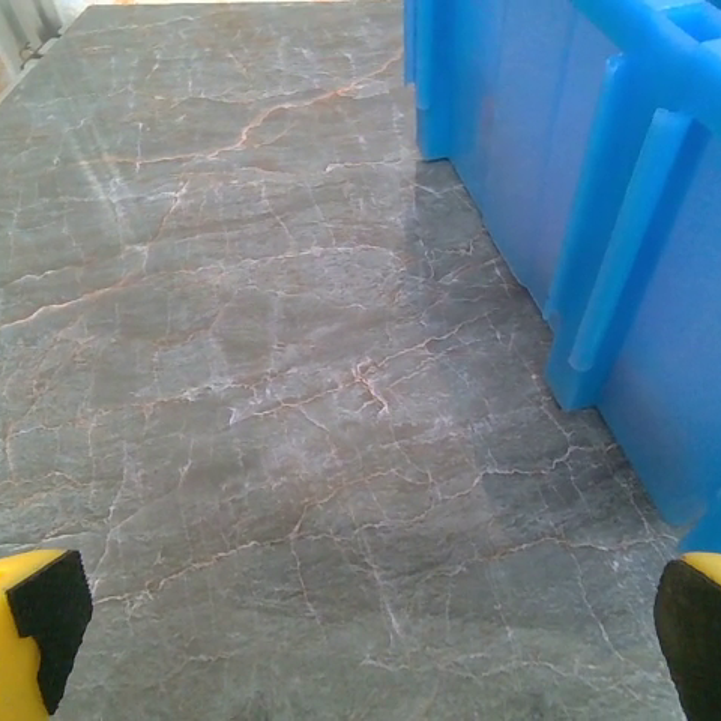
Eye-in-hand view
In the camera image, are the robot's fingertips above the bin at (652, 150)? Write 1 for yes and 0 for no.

0

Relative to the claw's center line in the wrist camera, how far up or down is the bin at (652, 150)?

0.060 m up

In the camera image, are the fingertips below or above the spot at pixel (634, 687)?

above

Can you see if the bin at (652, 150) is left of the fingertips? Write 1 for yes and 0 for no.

0

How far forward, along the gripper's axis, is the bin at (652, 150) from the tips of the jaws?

around 0.043 m

